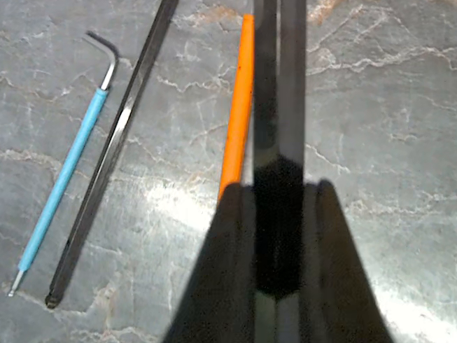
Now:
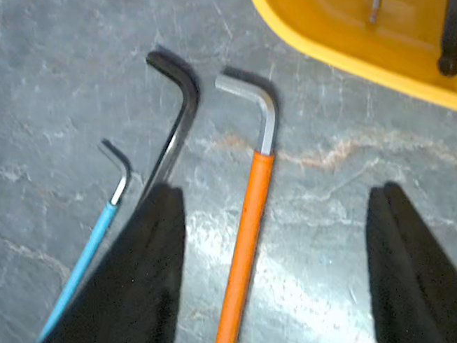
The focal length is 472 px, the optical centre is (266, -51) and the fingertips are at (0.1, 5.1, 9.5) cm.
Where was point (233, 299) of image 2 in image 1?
[232, 153]
